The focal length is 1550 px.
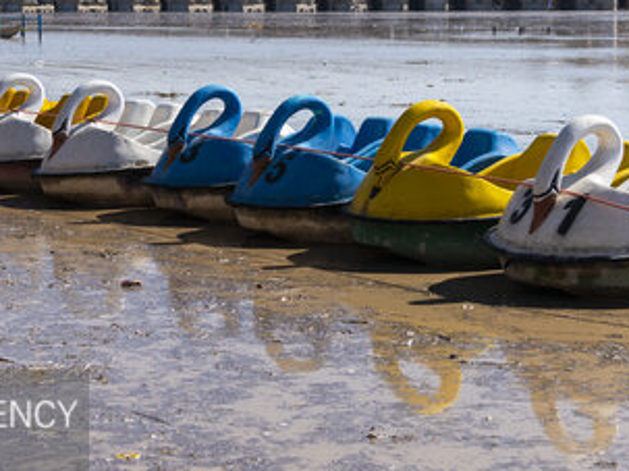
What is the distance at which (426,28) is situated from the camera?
72.4 meters

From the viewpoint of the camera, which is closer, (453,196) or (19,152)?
(453,196)

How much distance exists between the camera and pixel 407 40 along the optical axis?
53.7m

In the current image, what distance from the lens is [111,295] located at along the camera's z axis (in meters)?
7.40

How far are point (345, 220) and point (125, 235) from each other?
4.70 feet

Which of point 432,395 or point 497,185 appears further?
point 497,185

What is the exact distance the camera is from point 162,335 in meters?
6.54

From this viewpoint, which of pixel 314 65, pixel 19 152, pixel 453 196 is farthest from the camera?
pixel 314 65

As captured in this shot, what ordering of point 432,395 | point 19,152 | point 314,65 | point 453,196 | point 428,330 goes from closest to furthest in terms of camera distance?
point 432,395 < point 428,330 < point 453,196 < point 19,152 < point 314,65

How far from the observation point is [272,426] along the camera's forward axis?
17.1 feet

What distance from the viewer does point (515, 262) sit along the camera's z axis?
287 inches

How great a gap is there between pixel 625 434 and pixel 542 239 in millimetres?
2145

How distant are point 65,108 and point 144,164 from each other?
0.77 meters

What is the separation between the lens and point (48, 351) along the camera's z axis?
20.3 feet

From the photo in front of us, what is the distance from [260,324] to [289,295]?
70 centimetres

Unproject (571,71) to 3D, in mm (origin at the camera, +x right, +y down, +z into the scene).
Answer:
(5156, -3288, 31173)

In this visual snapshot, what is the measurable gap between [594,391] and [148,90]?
20252mm

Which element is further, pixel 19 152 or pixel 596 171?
pixel 19 152

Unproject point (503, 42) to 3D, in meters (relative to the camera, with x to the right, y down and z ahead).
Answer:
(6.22, -6.36, 51.13)

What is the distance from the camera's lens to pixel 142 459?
4.83 meters

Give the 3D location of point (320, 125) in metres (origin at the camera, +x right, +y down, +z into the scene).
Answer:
(0.04, -0.66, 9.29)

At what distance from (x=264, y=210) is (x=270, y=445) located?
3.93 m

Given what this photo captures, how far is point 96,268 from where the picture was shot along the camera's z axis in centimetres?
813
